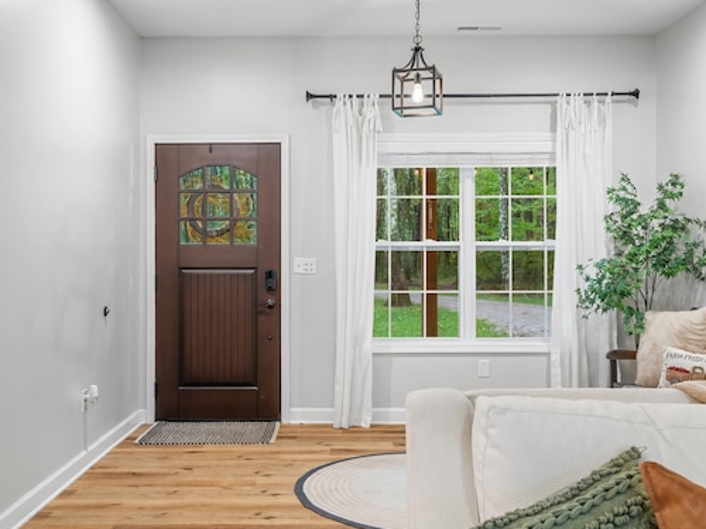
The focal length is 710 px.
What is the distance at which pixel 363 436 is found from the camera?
468 cm

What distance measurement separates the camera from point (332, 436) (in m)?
4.67

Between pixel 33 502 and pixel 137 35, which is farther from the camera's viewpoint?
pixel 137 35

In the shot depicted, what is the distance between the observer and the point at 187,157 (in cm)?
500

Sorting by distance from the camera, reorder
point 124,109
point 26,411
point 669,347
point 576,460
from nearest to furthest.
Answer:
point 576,460, point 26,411, point 669,347, point 124,109

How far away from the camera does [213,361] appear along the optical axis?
5.03 meters

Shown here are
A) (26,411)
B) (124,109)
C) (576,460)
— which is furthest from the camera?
(124,109)

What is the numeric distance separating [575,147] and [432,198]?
3.40 ft

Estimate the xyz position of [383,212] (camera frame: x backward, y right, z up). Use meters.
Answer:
(-5.15, 0.22, 0.38)

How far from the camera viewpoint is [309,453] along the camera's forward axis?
4.28 meters

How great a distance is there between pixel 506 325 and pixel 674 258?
1.24 meters

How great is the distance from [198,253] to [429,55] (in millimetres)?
2136

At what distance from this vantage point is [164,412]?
16.5 ft

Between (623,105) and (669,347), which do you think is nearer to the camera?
(669,347)

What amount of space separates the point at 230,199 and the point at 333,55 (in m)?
1.24

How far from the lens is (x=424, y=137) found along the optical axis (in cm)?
501

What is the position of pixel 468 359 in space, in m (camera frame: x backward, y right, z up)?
(-5.04, 0.81, -0.67)

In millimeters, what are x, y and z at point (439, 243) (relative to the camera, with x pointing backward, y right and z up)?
(-5140, 626, 153)

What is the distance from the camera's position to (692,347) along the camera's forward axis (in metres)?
3.87

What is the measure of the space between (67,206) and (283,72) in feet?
6.45

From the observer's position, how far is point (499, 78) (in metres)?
4.99

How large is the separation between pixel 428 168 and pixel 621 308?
5.37 ft

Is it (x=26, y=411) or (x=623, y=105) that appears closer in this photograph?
(x=26, y=411)
